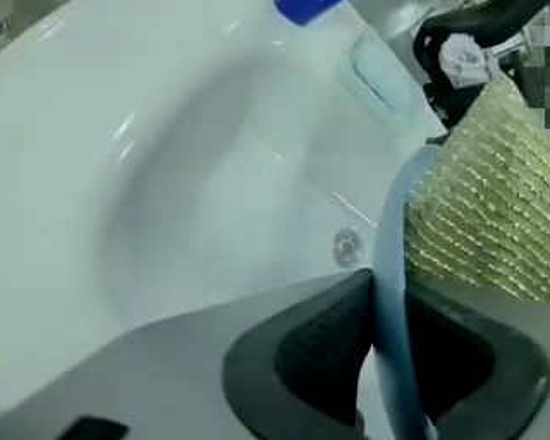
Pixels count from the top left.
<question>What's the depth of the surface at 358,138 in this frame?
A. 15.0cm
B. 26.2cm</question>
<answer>B</answer>
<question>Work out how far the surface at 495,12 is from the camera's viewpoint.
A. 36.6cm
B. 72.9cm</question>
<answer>A</answer>
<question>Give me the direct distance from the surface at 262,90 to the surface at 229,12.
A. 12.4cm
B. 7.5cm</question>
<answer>B</answer>
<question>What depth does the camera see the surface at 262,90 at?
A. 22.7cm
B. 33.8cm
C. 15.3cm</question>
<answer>A</answer>
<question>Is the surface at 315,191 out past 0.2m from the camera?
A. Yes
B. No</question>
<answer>A</answer>
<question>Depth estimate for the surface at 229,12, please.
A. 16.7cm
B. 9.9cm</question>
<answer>A</answer>
